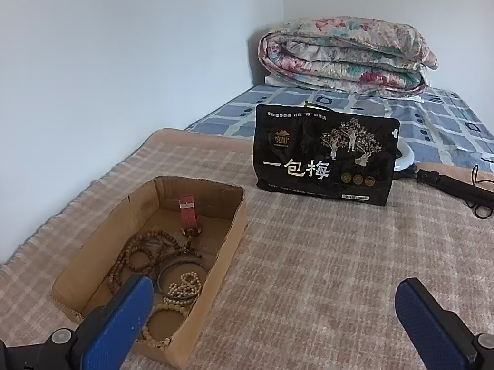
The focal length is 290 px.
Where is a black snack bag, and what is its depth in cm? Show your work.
Pixel: (326, 160)
Edges: (253, 143), (394, 162)
Size in the image = √((394 - 253)² + (162 - 143)²) = 142 px
Real size ≈ 23.5 cm
Depth = focal length × real size / size in the image = 290 × 23.5 / 142 = 48.0 cm
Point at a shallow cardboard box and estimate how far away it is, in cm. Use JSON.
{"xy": [234, 236], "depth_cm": 36.6}
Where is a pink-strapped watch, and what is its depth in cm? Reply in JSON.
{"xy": [188, 214], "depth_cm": 37.7}
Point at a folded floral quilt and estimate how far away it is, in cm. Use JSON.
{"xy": [345, 60], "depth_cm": 108.9}
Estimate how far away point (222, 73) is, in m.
1.005
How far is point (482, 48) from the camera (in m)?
1.163
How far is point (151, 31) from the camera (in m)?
0.614
